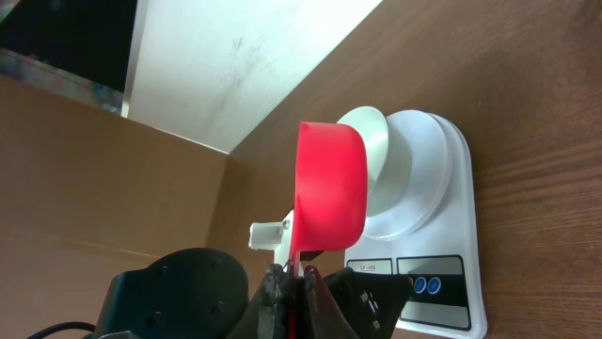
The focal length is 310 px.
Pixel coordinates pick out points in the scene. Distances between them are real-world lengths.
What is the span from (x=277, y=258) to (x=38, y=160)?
0.92m

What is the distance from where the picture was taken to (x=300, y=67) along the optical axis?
2.313ft

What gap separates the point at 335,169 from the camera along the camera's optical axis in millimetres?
110

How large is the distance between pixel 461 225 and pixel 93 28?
0.99 m

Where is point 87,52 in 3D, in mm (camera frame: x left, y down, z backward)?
(621, -344, -891)

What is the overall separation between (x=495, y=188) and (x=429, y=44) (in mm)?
224

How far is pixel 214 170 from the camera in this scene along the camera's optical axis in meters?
1.09

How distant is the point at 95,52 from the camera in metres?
0.89

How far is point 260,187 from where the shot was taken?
0.74 metres

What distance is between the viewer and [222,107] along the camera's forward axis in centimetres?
87.8

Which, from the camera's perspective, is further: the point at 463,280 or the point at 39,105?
the point at 39,105

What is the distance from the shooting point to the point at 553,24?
0.27m

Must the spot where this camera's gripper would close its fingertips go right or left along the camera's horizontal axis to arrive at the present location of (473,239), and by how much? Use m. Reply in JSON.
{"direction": "right", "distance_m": 0.142}

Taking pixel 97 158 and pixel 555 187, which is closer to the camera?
pixel 555 187

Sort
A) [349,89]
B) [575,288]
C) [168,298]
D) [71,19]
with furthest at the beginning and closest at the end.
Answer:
[71,19]
[349,89]
[575,288]
[168,298]

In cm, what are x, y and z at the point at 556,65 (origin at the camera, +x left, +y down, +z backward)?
(-21.5, -8.6, -25.2)

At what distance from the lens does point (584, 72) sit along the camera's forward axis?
23.3 cm

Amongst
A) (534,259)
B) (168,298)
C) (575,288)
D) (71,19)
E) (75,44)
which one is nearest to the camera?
(168,298)

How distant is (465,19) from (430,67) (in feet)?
0.21

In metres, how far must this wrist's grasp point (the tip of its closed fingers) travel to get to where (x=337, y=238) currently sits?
0.02

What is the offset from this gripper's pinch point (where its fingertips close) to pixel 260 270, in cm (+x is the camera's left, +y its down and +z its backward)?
(7.4, 16.2, -49.7)

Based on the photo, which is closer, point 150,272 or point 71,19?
point 150,272

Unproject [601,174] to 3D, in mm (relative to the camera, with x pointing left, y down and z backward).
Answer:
(-204, 4, -204)

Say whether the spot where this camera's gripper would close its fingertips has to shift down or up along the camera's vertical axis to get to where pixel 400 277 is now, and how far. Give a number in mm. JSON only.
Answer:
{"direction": "down", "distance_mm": 61}

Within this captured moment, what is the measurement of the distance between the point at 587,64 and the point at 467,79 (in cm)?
10.2

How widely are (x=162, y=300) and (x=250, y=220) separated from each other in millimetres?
587

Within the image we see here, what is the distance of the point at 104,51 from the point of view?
88.2cm
